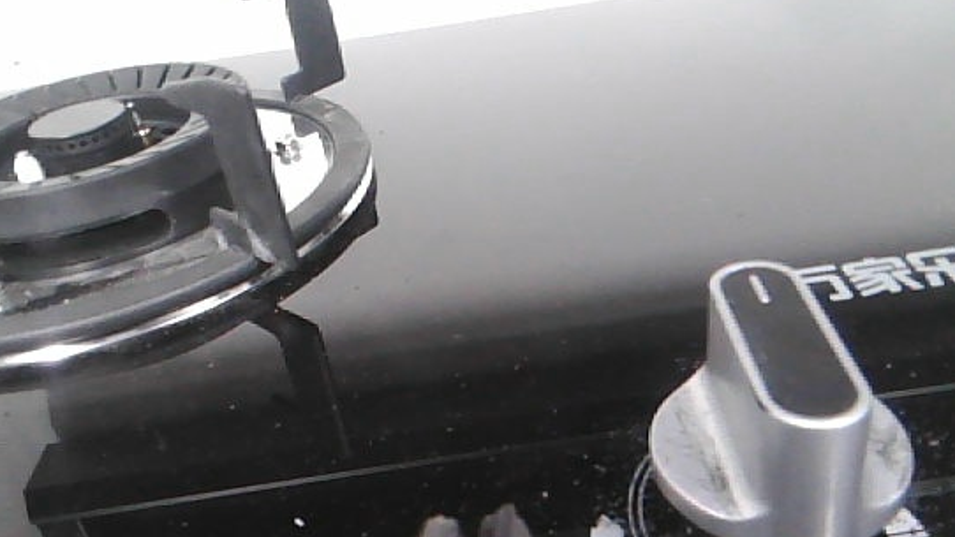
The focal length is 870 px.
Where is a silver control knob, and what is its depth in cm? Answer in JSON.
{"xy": [776, 414], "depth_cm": 12.8}
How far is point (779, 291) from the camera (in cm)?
14.9
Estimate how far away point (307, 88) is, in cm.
35.2
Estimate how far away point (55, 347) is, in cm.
24.1
